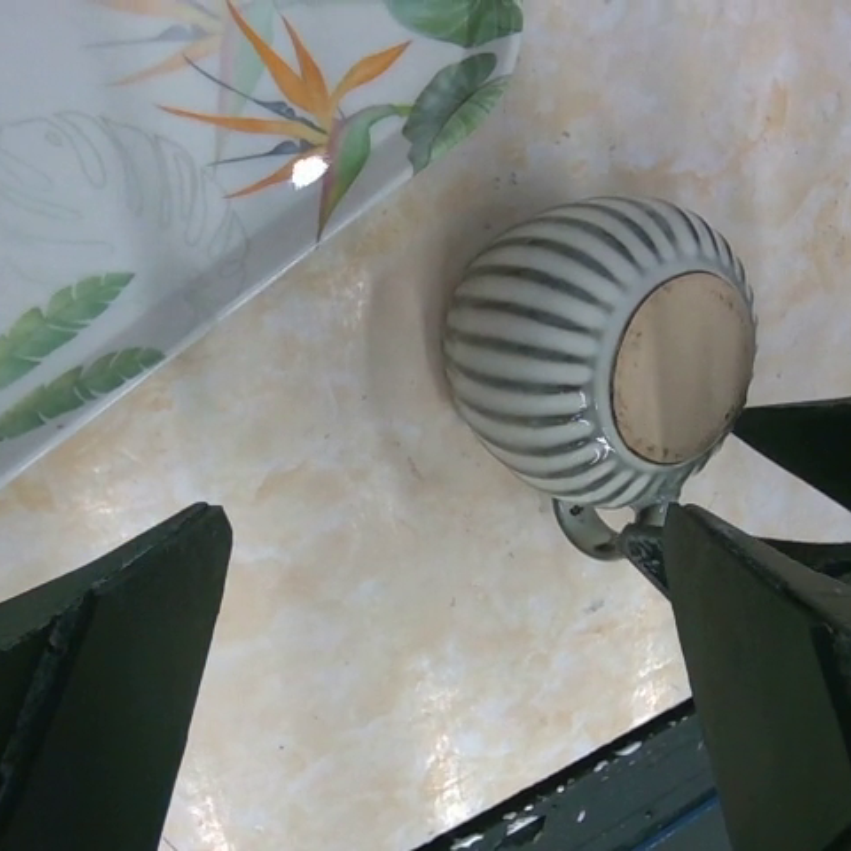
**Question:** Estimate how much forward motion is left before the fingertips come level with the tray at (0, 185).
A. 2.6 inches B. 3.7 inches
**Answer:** B

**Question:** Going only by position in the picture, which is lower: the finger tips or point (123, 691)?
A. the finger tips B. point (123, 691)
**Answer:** B

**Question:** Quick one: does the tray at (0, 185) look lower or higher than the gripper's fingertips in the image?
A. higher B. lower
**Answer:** A

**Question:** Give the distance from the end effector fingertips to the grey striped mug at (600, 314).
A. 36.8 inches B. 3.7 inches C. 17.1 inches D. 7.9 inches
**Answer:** B

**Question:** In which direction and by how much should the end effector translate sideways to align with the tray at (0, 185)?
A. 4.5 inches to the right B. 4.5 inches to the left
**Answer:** B

